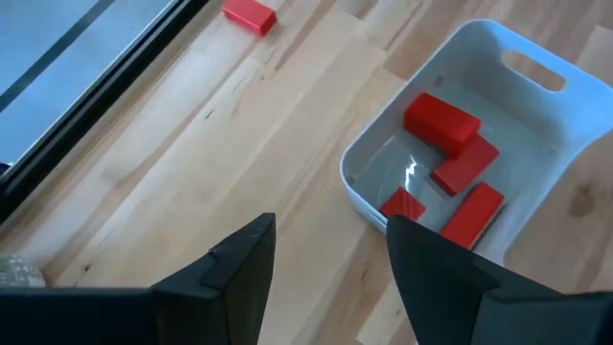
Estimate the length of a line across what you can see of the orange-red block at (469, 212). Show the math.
Physical size ≈ 2.6 cm
Edge pixels: (460, 206), (485, 224)
Apparent size = sqrt((485 - 460)^2 + (224 - 206)^2) = 31 px
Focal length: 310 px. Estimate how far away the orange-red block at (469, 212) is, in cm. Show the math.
Distance = focal length * physical size / apparent size = 310 * 2.6 / 31 = 26.0 cm
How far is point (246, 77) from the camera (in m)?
0.359
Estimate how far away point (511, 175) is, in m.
0.299
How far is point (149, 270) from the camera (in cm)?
30.6
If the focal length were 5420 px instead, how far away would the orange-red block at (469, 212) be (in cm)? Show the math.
Distance = focal length * physical size / apparent size = 5420 * 2.6 / 31 = 454.6 cm
